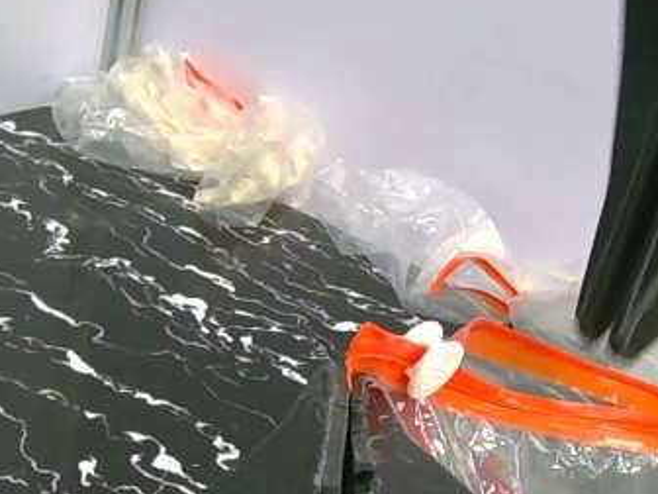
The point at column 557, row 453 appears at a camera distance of 18.8 centimeters.
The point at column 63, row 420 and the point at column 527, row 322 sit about 41.8 centimeters from each other.
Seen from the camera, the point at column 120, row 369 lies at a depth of 54.7 centimeters.
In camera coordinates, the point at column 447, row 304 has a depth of 73.0 centimeters.
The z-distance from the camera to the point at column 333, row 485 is 9.2 centimeters.
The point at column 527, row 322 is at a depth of 70.4 centimeters.
